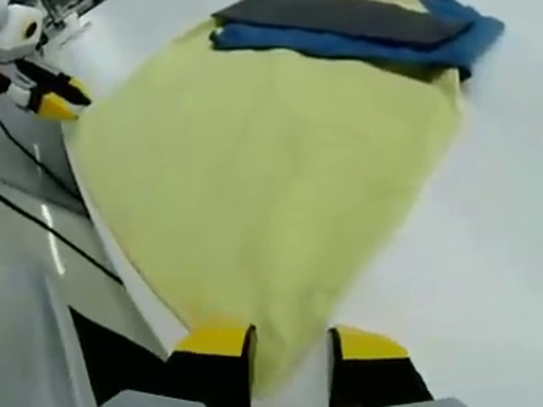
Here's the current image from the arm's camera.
The camera depth at the garment located at (358, 25) is 0.25 m.
The camera is separated from the template located at (252, 175) by 0.18 m.
The point at (311, 140) is more remote from the camera than the point at (311, 267) by 0.05 m.
In terms of distance to the camera, between the point at (257, 78) and the point at (418, 197) the larger belongs to the point at (257, 78).
Given the point at (392, 116) and the point at (175, 10), the farther one from the lens is the point at (175, 10).
The estimated depth of the point at (169, 234) from the camera is 0.17 m.
The point at (311, 140) and the template located at (252, 175) are 0.04 m apart.
